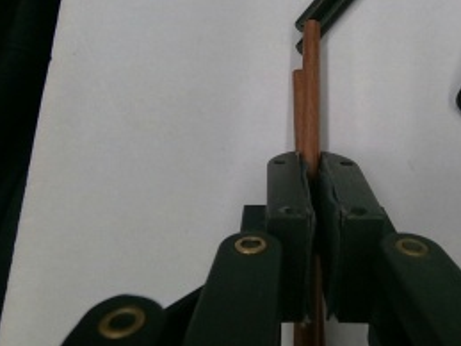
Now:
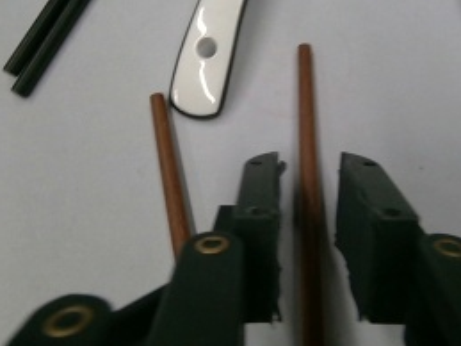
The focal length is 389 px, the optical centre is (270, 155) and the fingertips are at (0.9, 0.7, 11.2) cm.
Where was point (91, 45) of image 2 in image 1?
[379, 15]
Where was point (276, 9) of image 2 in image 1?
out of view
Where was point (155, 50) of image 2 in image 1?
[447, 38]
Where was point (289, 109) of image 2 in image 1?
out of view
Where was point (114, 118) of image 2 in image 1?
[392, 100]
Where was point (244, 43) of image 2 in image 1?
out of view
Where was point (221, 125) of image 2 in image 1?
out of view
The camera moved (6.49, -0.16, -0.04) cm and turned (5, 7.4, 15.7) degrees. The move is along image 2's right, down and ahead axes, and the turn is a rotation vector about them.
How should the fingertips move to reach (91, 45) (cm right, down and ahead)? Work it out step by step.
Match in image 1: (379, 15)
Lens distortion: small
With the camera's turn undone = (379, 15) rotated by (-5, -7.4, -15.7) degrees = (290, 38)
Parallax in x = 290 - 91 = 199 px
Pixels from centre = 290 - 270 = 20 px
Depth = (focal length · move right - pixels from centre · move ahead) / parallax = (389 · 6.49 - 20 · (-0.04)) / 199 = (2524.61 - (-0.8)) / 199 = 2525.41 / 199 = 12.7 cm
Right of the camera = (x - centre x) · depth / focal length = (91 - 270) · 12.7 / 389 = -5.8 cm
Down from the camera = (y - centre y) · depth / focal length = (45 - 155) · 12.7 / 389 = -3.6 cm
From the fingertips = (right, down, depth) - fingertips = (-5.8, -3.6, 12.7) - (0.9, 0.7, 11.2) = (-6.7, -4.3, 1.5) cm
Between the fingers? no
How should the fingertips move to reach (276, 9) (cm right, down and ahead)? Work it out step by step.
Match in image 1: out of view, so can't triangulate
Estimated depth ≈ 13.1 cm
Right of the camera = (x - centre x) · depth / focal length = (276 - 270) · 13.1 / 389 = 0.2 cm
Down from the camera = (y - centre y) · depth / focal length = (9 - 155) · 13.1 / 389 = -4.9 cm
From the fingertips = (right, down, depth) - fingertips = (0.2, -4.9, 13.1) - (0.9, 0.7, 11.2) = (-0.7, -5.6, 1.9) cm
Between the fingers? no
